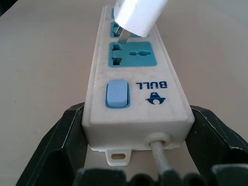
What's the as-the-crow-flies distance from the switch at 117,93 to the charger at 139,13, in inches?
~1.9 inches

Let's figure out how wide the switch at 117,93 is. I need it in inches.
~0.4 inches

I'd like the distance from the camera to the charger at 139,13. I need it in inches.
~3.4 inches

Please report the distance between the lens and the switch at 117,93. I need it in inches.
~3.2 inches

